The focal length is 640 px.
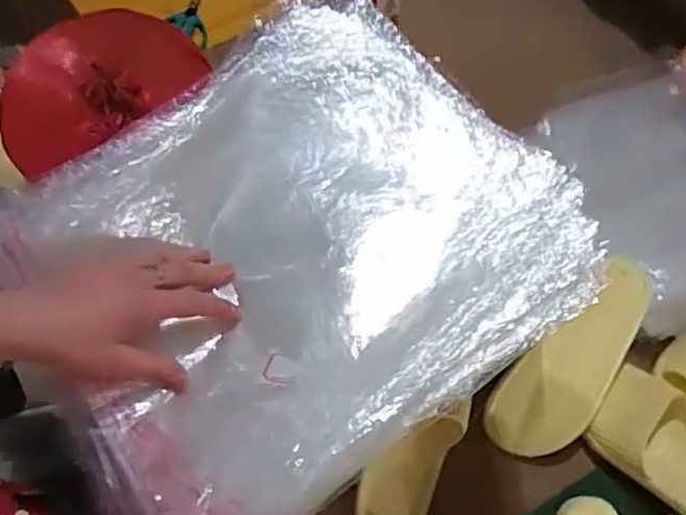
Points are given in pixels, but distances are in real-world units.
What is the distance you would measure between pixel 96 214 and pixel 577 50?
2.677 ft

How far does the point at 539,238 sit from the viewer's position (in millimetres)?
518

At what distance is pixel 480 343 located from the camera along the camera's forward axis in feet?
1.62

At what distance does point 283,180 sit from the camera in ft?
1.87

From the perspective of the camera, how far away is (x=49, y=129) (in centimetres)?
84.7

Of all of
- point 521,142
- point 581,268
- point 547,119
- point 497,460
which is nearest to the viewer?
point 581,268

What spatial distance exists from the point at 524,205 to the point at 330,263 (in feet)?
0.56

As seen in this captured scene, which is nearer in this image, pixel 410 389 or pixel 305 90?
pixel 410 389

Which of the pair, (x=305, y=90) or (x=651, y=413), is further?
(x=651, y=413)

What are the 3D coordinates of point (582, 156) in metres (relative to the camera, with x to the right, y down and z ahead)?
(0.323, -0.135, 0.865)

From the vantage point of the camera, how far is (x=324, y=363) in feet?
1.58

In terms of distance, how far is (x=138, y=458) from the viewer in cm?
45.2

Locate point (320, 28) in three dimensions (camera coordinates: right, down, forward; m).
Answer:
(-0.021, -0.211, 0.610)

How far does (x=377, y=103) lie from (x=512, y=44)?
0.56 m

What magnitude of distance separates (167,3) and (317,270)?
810mm

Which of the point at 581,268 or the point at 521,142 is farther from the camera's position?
the point at 521,142

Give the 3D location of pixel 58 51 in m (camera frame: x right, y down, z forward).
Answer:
(-0.356, -0.256, 0.827)

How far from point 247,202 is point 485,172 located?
211mm

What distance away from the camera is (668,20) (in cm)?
113.5

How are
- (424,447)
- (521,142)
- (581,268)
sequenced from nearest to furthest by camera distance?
(581,268) → (521,142) → (424,447)

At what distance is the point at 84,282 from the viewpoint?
0.47 m

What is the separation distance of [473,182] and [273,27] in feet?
0.81

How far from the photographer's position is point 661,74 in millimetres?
930
